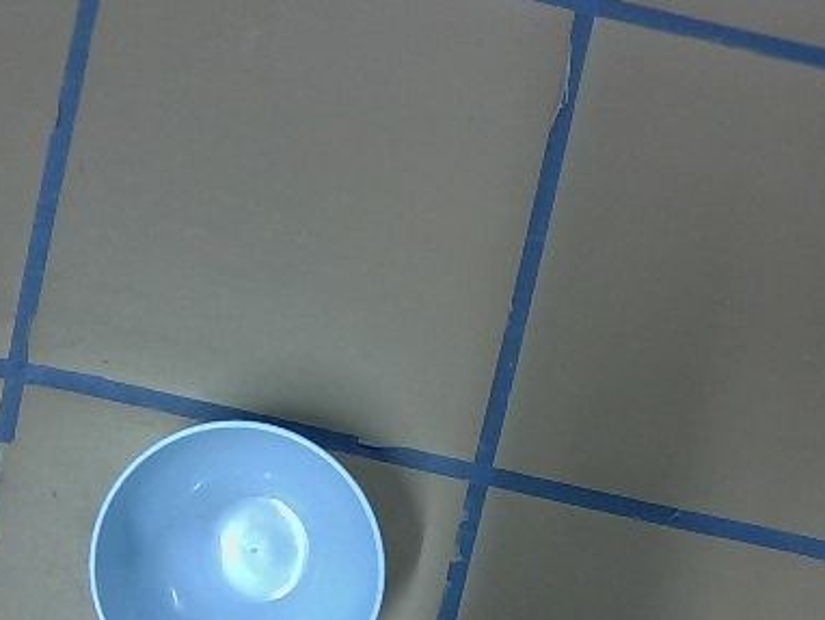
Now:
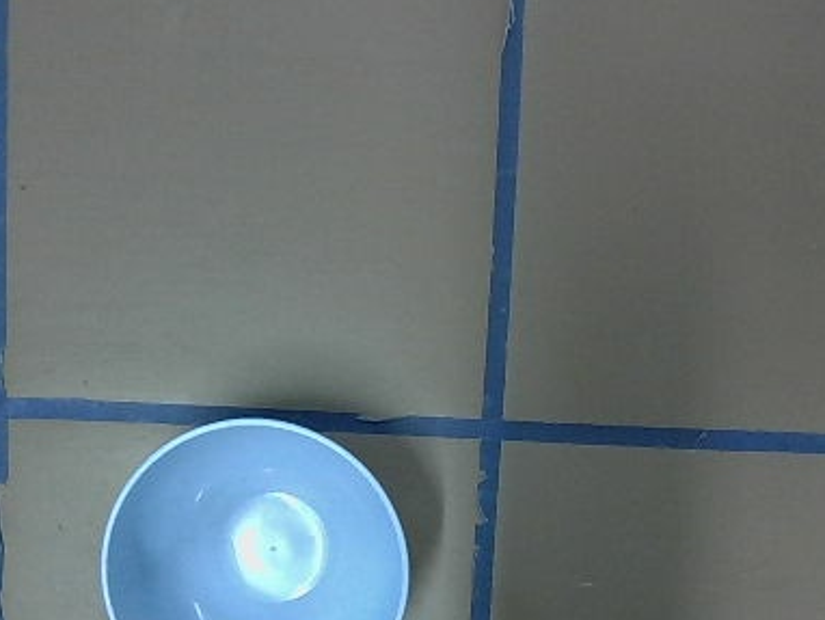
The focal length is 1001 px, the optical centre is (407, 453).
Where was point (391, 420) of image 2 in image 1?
[389, 448]
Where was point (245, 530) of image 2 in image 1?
[232, 528]
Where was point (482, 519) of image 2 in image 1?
[457, 557]
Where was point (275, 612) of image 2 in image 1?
[247, 611]
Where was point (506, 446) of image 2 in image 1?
[491, 491]
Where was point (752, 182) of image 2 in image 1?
[760, 288]
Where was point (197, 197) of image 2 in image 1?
[244, 208]
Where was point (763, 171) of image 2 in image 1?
[772, 280]
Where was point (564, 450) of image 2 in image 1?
[546, 505]
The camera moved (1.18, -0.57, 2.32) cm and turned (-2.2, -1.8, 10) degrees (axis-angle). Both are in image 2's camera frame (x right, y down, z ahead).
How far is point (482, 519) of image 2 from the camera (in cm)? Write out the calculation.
Match in image 1: (457, 557)
Lens distortion: small
Corrected for the turn = (457, 557) rotated by (2.2, 1.8, -10) degrees = (502, 506)
Parallax in x = 502 - 482 = 20 px
Pixels from centre = 502 - 407 = 95 px
Depth = (focal length · move right - pixels from centre · move ahead) / parallax = (1001 · 1.18 - 95 · 2.32) / 20 = (1181.18 - 220.4) / 20 = 960.78 / 20 = 48.0 cm
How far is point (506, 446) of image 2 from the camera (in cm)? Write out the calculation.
Match in image 1: (491, 491)
Lens distortion: small
Corrected for the turn = (491, 491) rotated by (2.2, 1.8, -10) degrees = (525, 435)
Parallax in x = 525 - 506 = 19 px
Pixels from centre = 525 - 407 = 118 px
Depth = (focal length · move right - pixels from centre · move ahead) / parallax = (1001 · 1.18 - 118 · 2.32) / 19 = (1181.18 - 273.76) / 19 = 907.42 / 19 = 47.8 cm
